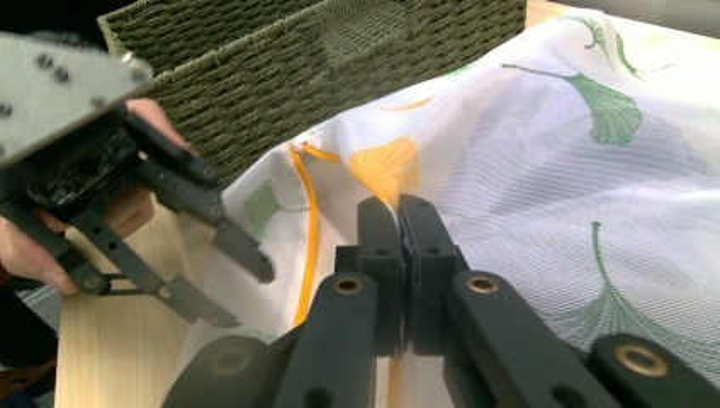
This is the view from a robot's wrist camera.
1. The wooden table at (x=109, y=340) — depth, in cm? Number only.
25.8
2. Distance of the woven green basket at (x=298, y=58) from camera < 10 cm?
no
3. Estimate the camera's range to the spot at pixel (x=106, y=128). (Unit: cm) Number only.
15.9
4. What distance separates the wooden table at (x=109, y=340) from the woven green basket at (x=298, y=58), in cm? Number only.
24.7
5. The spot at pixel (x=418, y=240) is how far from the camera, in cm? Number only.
8.5
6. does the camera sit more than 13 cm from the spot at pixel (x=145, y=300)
yes
